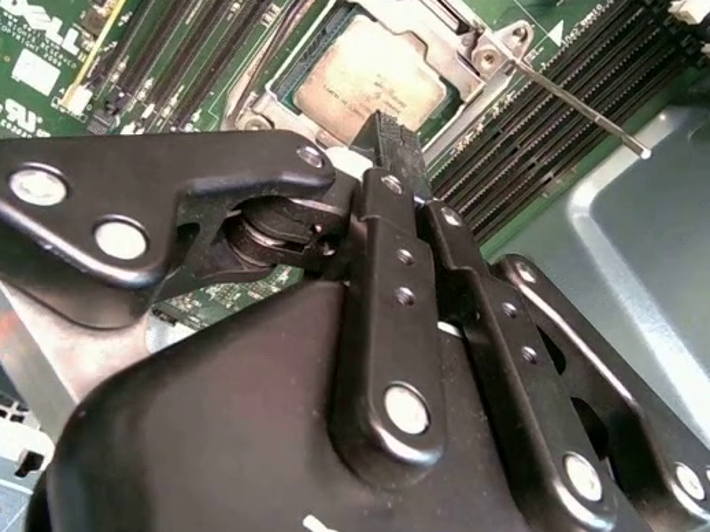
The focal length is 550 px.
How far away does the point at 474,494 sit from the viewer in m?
0.07

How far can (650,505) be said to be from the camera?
0.09 metres

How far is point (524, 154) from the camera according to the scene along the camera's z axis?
21.2 centimetres

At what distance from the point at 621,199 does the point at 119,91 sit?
0.620 feet

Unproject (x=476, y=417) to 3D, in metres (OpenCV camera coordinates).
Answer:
(0.018, 0.023, 0.084)

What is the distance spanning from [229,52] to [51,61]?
0.208 feet

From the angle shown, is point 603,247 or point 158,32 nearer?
point 158,32

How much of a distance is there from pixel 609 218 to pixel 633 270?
2.9 centimetres

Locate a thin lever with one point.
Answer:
(581, 110)

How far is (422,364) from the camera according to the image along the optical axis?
0.254 feet

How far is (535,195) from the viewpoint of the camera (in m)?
0.22

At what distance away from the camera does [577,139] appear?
21.0 centimetres

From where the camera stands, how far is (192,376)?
0.214ft

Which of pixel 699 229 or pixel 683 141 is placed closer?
pixel 699 229

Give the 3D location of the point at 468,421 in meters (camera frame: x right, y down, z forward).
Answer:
(0.017, 0.023, 0.083)

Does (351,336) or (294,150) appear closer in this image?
(351,336)

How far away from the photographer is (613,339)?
17.5 cm

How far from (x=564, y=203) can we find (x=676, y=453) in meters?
0.14
